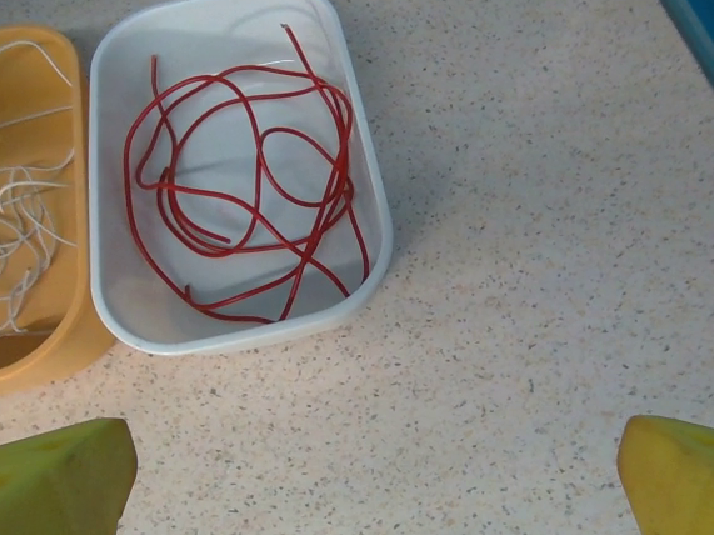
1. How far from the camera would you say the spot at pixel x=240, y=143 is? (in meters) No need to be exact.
Estimated at 0.36 meters.
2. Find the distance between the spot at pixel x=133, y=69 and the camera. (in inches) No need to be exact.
The spot at pixel x=133, y=69 sits about 13 inches away.
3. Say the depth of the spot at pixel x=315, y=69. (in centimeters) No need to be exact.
The depth is 36 centimeters.
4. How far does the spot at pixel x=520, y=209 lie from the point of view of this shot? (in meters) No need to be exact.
I'd estimate 0.33 meters.
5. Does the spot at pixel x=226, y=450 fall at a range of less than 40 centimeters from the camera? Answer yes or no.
Yes.
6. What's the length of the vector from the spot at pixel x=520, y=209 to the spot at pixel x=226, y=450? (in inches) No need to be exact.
Approximately 9 inches.
